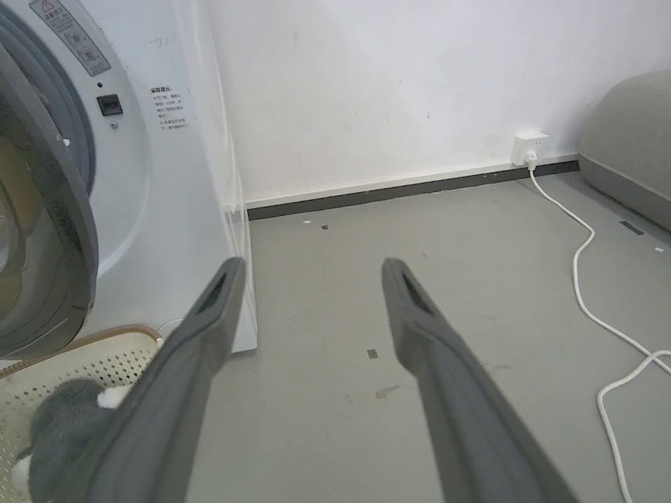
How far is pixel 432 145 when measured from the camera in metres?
1.063

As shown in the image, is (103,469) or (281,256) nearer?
(103,469)

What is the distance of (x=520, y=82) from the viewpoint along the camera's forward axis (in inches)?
39.92

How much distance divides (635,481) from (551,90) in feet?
3.283

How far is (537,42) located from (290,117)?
27.78 inches

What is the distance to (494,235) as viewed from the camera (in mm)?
956

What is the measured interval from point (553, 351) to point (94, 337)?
2.624 feet

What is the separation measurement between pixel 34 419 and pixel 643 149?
1.427 meters

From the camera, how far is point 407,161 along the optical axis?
3.490 ft

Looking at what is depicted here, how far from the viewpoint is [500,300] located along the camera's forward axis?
768 mm

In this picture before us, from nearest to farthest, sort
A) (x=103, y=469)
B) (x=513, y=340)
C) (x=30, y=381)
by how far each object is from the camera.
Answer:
(x=103, y=469), (x=30, y=381), (x=513, y=340)

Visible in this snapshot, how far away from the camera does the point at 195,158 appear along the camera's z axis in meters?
0.404

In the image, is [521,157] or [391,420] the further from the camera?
[521,157]

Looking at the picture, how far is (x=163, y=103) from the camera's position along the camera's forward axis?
0.360 metres

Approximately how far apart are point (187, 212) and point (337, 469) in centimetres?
42.7

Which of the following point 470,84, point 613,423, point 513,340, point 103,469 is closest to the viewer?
point 103,469

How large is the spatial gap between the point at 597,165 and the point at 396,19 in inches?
29.45

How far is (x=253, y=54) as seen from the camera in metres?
0.801

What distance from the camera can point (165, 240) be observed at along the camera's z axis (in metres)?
0.460

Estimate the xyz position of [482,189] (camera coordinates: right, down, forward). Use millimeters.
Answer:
(475, -201, 1151)

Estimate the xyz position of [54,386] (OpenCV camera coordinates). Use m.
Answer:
(-0.449, 0.217, 0.505)

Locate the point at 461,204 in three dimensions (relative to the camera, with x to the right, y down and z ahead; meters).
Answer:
(0.385, -0.145, 1.086)
